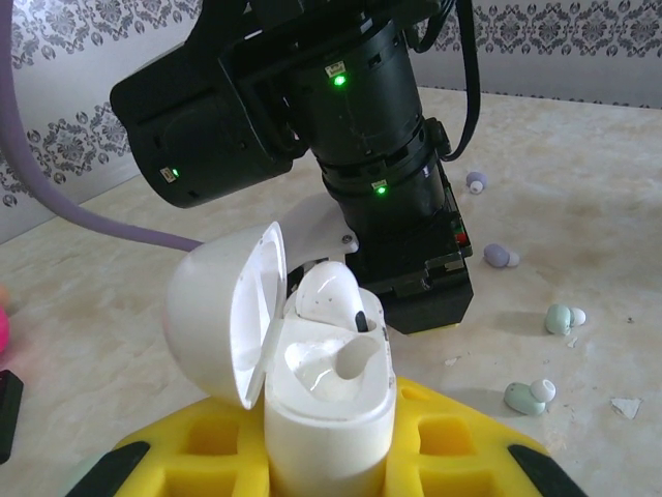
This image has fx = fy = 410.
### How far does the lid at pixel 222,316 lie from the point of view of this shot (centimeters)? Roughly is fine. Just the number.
6

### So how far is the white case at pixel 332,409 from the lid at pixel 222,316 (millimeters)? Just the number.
20

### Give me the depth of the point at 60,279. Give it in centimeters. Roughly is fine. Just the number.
41

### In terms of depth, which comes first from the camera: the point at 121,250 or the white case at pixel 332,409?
white case at pixel 332,409

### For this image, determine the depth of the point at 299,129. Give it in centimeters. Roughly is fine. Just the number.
19

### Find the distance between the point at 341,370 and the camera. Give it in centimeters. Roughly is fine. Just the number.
7

